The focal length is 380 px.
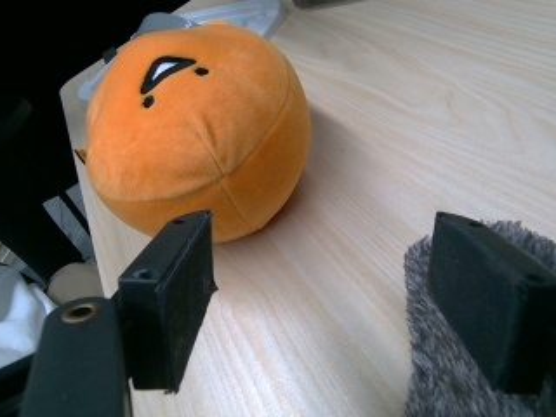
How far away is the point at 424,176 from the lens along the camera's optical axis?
0.664ft

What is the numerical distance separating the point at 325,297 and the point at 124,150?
114 mm

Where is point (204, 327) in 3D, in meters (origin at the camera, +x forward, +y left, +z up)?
(0.196, 0.038, -0.062)

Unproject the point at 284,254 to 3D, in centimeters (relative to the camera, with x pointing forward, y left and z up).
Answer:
(20.6, -0.3, -2.5)

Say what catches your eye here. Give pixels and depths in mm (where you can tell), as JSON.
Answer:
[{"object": "plush", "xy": [195, 131], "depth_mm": 157}, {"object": "cloth", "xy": [473, 372]}]

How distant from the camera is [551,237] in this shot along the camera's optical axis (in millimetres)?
158

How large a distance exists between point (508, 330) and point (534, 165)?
0.491 feet

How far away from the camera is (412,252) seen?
149mm

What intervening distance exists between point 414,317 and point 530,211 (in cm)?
7.6

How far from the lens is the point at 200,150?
0.16 m

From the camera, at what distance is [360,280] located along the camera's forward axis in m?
0.18

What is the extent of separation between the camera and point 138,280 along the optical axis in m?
0.07

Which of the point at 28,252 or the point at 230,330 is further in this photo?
the point at 28,252

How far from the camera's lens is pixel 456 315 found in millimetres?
83

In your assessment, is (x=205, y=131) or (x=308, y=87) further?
(x=308, y=87)

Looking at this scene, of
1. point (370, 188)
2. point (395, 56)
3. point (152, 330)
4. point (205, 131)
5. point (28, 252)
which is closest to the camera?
point (152, 330)

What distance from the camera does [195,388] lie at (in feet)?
0.58

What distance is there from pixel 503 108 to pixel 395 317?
13.7 cm
